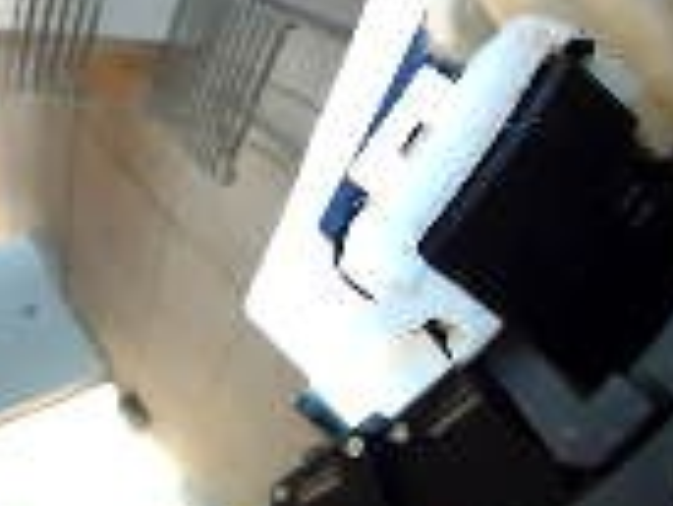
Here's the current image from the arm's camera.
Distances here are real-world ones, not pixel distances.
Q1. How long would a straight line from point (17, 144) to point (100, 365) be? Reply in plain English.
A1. Estimated: 8.4 ft.

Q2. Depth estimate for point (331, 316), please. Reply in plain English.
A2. I'd say 1.4 ft.

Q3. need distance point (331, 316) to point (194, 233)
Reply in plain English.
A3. roughly 5.0 ft

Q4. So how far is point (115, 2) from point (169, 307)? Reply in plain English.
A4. Roughly 5.5 ft in a straight line.

